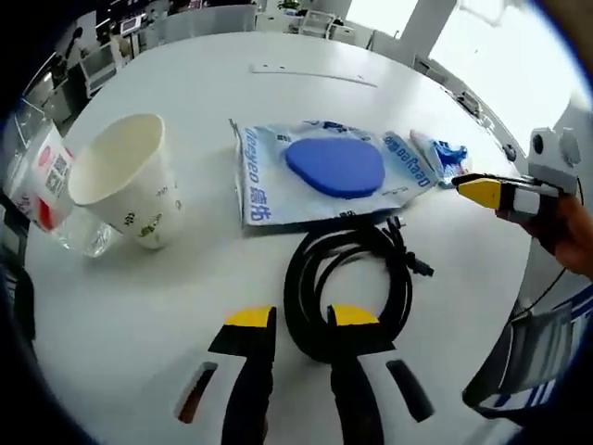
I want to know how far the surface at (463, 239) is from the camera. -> Approx. 19.4cm.
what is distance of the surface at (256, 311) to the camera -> Approx. 9.3cm.
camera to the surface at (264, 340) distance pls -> Approx. 7.2cm.
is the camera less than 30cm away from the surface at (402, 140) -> Yes.
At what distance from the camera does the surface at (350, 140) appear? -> Approx. 20.1cm.
